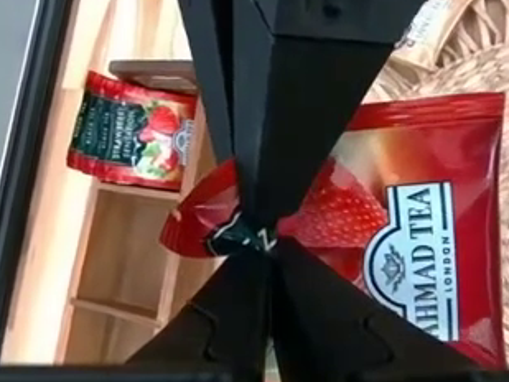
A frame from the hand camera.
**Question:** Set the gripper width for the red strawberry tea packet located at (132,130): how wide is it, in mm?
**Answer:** 72 mm

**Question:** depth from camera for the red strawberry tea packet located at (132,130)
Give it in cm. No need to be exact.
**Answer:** 34 cm

